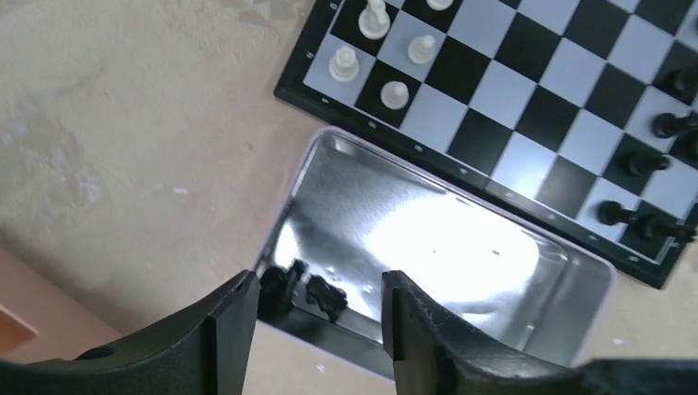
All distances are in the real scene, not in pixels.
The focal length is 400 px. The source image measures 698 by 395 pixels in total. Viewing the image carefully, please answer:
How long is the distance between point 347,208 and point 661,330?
0.790 ft

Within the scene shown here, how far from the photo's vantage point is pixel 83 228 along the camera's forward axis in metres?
0.256

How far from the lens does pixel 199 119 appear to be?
0.837 feet

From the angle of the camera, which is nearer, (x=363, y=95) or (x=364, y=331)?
(x=363, y=95)

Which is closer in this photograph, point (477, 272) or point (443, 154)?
point (443, 154)

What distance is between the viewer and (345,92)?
0.242m

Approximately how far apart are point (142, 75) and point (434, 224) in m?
0.209

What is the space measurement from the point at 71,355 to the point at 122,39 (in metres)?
0.190

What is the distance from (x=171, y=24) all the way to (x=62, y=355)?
20.3 centimetres

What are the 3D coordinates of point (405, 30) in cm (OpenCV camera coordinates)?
(3.3, -9.9, 24.1)

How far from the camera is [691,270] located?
279 millimetres

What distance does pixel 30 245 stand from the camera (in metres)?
0.255

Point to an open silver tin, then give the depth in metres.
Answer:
(467, 246), 0.267 metres

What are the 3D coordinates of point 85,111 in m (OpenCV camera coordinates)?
(-0.166, -0.054, 0.251)

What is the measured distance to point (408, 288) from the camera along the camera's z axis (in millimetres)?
126

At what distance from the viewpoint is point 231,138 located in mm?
257

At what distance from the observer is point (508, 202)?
0.253m
